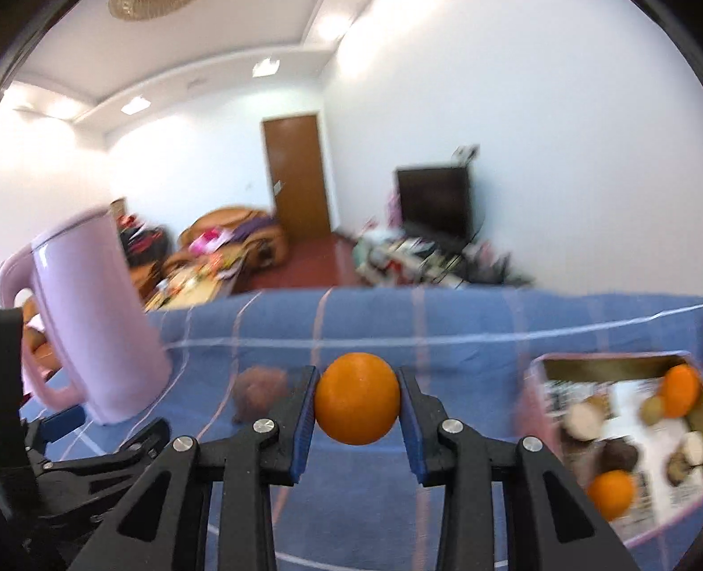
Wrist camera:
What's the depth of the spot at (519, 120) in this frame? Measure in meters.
Close to 0.954 m.
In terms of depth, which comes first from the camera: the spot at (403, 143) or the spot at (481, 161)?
the spot at (481, 161)
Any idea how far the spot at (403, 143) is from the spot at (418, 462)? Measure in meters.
roughly 2.318 m
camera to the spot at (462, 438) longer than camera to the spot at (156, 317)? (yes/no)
no
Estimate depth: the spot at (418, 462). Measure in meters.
It's roughly 0.064 m from the lens.
